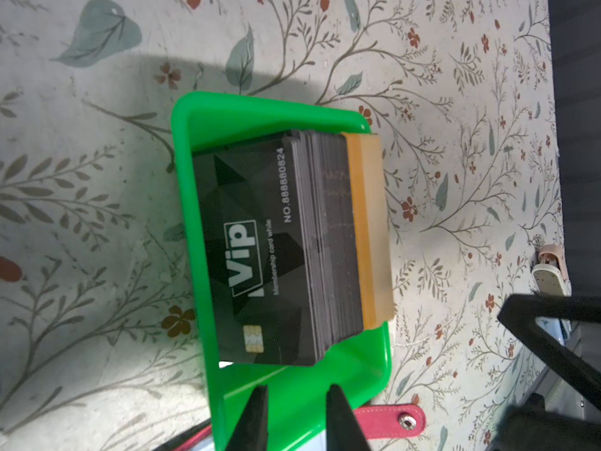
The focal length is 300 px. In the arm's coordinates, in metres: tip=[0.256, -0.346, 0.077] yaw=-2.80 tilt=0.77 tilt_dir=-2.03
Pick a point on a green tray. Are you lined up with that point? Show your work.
Green tray: at (211, 118)
Going straight down, the gripper lands at: (235, 362)
Gap right in the picture ~ -0.017 m
Gap up in the picture ~ 0.091 m
Picture right, in the arm's axes = (cos(yaw), sin(yaw)) = (cos(-2.80), sin(-2.80)) = (-0.942, -0.335)
Picture up, in the arm's axes = (-sin(yaw), cos(yaw)) = (0.335, -0.942)
Move = gap right * picture right + gap up * picture up = -0.017 * (-0.942, -0.335) + 0.091 * (0.335, -0.942) = (0.046, -0.080) m
New position = tip + move = (0.256, -0.346) + (0.046, -0.080) = (0.302, -0.426) m
Length of the move = sqrt(0.046**2 + (-0.080)**2) = 0.092 m
Lined up (within 0.02 m)? 0.092 >= 0.02, so no
